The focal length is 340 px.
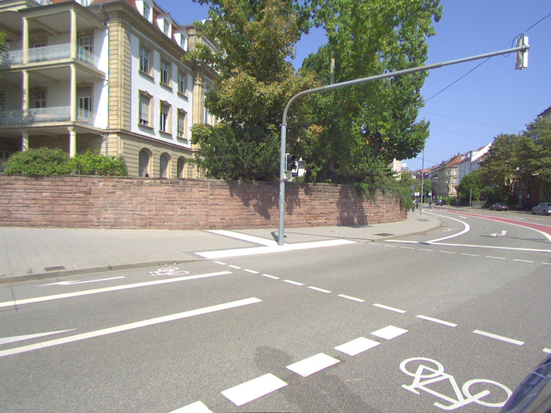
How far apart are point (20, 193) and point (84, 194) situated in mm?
2543

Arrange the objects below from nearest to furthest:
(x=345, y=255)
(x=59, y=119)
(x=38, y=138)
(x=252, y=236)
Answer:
(x=345, y=255)
(x=252, y=236)
(x=59, y=119)
(x=38, y=138)

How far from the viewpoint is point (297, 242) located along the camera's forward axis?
42.1 feet

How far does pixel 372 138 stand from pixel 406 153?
3.60 m

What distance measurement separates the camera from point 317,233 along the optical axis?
15.6 meters

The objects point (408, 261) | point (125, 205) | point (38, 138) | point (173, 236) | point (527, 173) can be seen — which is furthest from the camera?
point (527, 173)

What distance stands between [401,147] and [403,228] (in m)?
17.0

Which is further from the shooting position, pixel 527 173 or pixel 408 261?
pixel 527 173

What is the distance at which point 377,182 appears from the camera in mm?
22493

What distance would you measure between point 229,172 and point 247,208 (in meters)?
1.91

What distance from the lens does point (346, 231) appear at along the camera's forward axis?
53.8 feet

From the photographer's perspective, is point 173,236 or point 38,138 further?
point 38,138

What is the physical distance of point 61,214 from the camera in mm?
14359

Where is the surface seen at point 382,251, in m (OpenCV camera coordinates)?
(3.43, 1.38, 11.04)

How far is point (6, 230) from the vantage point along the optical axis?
503 inches

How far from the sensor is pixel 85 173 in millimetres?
15128

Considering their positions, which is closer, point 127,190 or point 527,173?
point 127,190

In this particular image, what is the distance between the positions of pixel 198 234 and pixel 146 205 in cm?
315

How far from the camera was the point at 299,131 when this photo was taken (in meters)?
16.1

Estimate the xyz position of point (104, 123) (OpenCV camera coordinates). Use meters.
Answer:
(-13.44, -6.28, 26.55)

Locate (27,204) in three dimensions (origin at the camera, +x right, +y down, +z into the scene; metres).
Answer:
(-10.50, -0.08, 14.20)

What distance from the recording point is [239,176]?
16425 millimetres

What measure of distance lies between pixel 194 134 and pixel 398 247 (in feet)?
36.7
